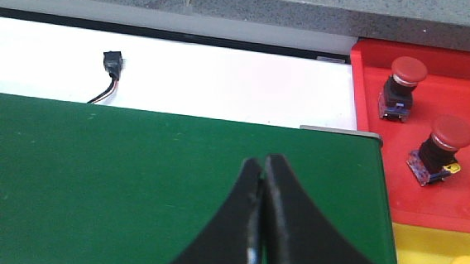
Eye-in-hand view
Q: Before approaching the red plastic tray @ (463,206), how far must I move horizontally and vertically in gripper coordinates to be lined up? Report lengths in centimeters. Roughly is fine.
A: 20 centimeters right, 20 centimeters down
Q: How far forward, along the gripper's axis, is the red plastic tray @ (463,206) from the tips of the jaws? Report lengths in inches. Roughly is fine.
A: 10 inches
